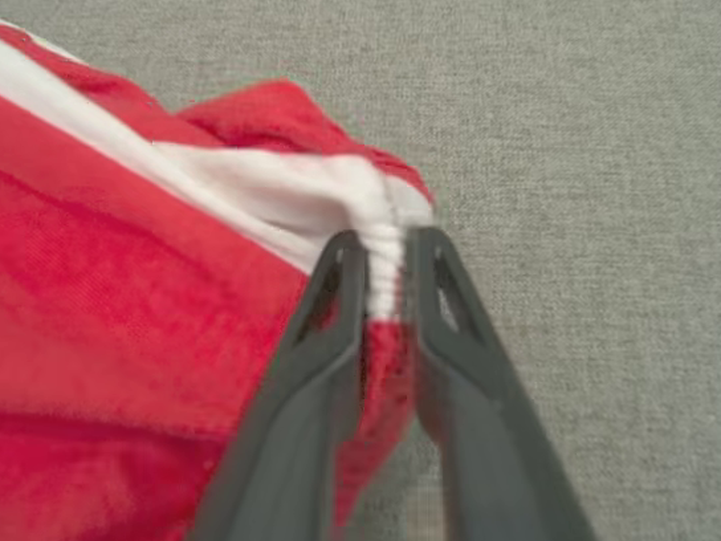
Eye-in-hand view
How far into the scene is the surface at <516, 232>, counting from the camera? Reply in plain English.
Measured from the camera, the surface at <516, 232> is 15.8 centimetres away.
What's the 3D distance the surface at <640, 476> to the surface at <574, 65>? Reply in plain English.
distance from the surface at <640, 476> to the surface at <574, 65> is roughly 10.9 centimetres
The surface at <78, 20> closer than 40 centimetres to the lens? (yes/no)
Yes.
